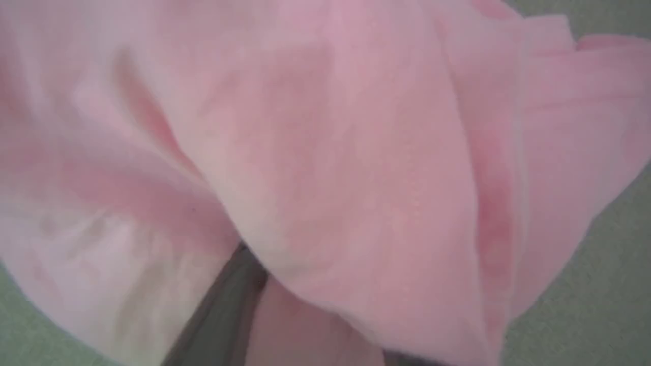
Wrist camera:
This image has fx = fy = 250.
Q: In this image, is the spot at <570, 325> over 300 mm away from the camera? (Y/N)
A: N
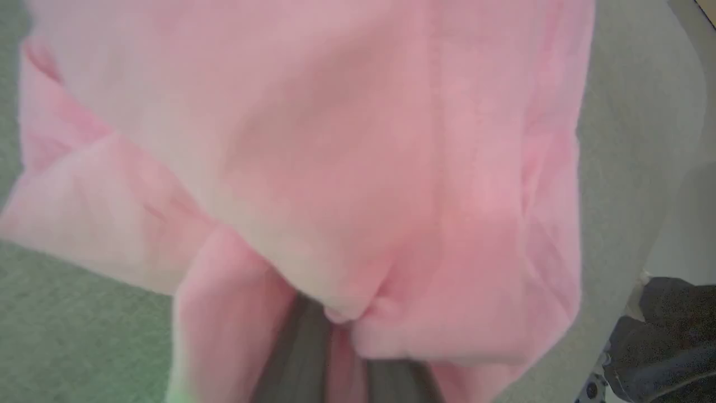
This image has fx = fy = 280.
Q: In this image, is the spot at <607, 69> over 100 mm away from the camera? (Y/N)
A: Y
